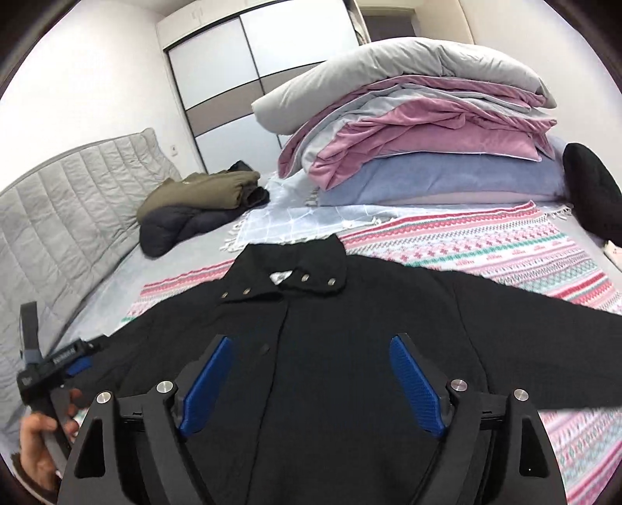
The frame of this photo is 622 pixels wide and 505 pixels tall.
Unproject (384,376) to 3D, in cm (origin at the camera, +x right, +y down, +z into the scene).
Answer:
(7.8, 11.4, 23.1)

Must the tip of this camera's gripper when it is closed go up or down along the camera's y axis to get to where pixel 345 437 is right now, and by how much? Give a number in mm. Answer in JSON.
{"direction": "down", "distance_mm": 119}

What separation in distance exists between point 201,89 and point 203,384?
2.450m

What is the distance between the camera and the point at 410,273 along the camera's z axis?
1.103 ft

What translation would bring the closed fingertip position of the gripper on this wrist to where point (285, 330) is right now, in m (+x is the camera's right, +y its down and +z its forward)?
(-0.037, 0.043, 0.176)

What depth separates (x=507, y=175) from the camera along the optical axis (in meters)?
0.421

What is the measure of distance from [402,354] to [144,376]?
37.3 cm

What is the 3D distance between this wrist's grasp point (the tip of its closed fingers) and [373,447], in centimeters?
14.2

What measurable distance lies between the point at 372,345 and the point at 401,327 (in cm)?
4.5

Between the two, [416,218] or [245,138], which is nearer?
[416,218]

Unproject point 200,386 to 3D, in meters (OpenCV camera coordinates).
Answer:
(-0.040, 0.041, 0.071)

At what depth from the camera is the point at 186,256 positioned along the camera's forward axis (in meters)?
0.649

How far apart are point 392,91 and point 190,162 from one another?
6.184ft

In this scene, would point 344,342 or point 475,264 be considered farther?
point 475,264

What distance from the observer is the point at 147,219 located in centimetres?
73.7

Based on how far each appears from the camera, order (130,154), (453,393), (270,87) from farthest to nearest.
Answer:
(270,87) → (130,154) → (453,393)

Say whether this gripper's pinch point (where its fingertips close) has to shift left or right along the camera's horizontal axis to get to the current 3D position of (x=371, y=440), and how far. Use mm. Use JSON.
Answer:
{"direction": "right", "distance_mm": 53}

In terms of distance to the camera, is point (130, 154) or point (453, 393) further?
point (130, 154)

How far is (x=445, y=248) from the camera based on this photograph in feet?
1.361

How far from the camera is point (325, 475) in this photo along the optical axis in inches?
6.13

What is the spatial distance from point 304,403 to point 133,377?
0.289 m

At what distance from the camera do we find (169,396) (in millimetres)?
60

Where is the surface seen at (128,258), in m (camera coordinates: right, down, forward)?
(-0.796, -0.049, 0.812)

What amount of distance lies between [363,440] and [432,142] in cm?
58.5

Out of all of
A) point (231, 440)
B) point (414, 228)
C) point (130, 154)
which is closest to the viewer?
point (231, 440)

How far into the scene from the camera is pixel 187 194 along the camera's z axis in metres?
0.748

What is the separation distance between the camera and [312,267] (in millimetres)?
397
